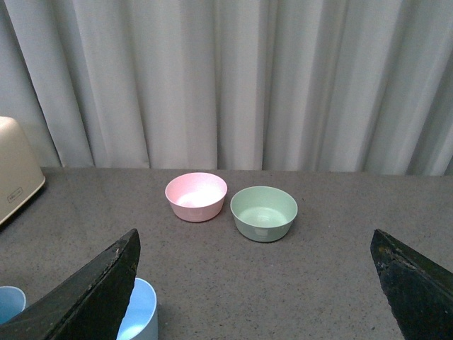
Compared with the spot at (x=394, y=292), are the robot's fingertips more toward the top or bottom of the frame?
The robot's fingertips are closer to the top edge than the spot at (x=394, y=292).
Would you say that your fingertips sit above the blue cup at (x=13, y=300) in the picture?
Yes.
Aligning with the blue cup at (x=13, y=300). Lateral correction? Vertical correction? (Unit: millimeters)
I'd say 247 mm to the left and 210 mm down.
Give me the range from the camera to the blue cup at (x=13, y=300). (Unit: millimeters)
The camera is 312 mm from the blue cup at (x=13, y=300).
